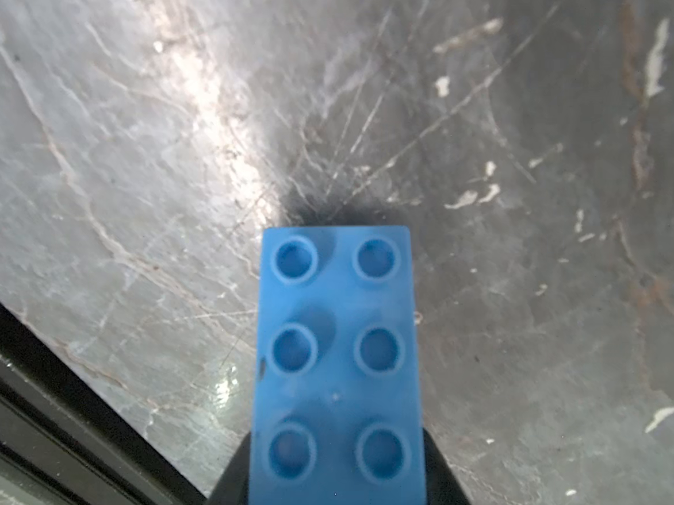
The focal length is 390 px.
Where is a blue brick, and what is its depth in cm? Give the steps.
Position in the image: (336, 450)
Opposite edges: (254, 400), (419, 400)
Span in pixels = 419 - 254 = 165 px
True span: about 3.1 cm
Depth = focal length * true span / span in pixels = 390 * 3.1 / 165 = 7.3 cm
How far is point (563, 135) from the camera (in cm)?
8.4
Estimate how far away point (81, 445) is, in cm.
15.5
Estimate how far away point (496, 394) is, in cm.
13.2
